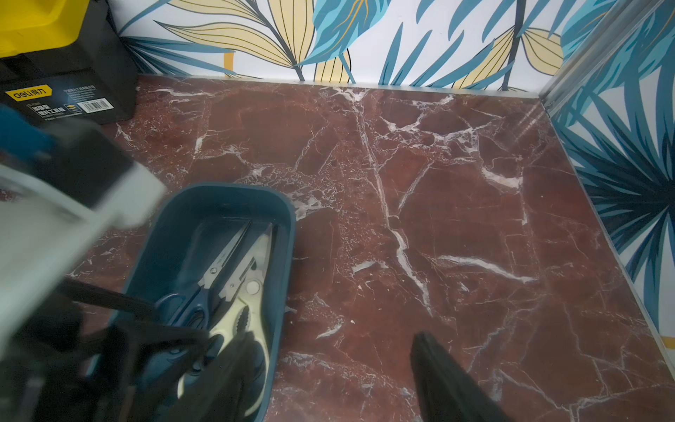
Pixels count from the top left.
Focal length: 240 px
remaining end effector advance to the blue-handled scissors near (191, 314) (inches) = 5.0
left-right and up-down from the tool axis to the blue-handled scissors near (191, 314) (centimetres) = 16.1 to the left / 13.2 down
